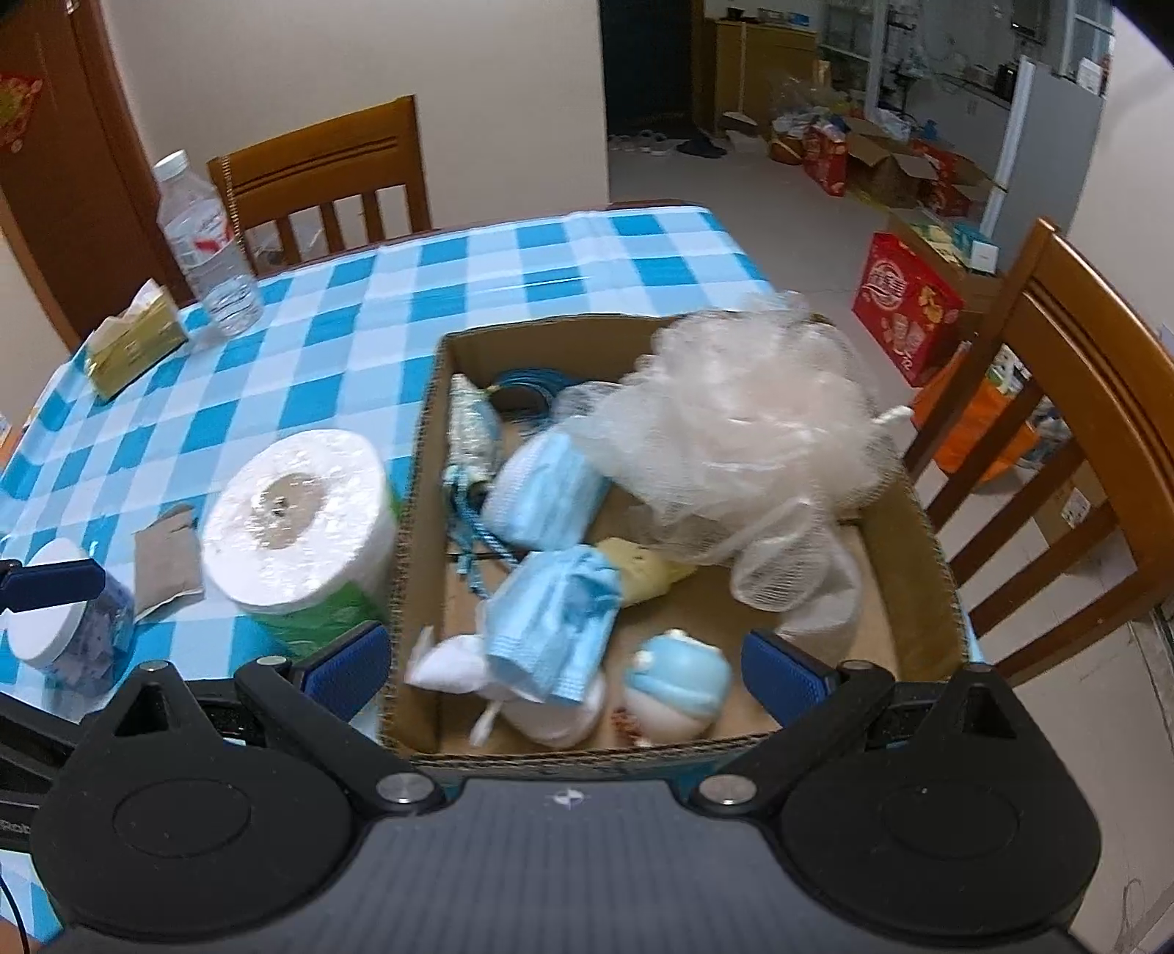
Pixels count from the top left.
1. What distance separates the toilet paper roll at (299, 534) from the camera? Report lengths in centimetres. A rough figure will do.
It's 22 centimetres away.
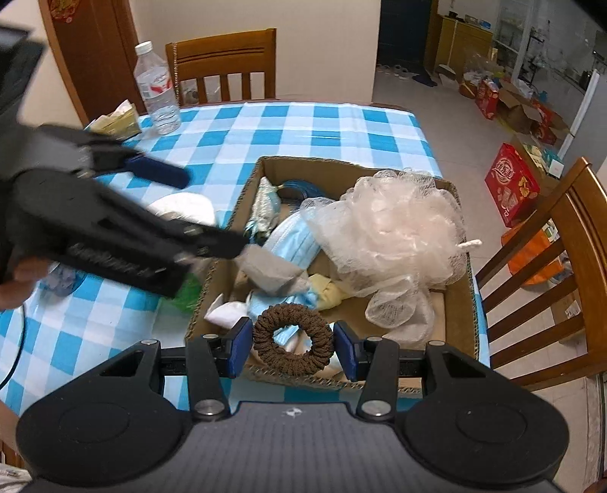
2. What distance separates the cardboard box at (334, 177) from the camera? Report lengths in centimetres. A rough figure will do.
It's 34 centimetres away.
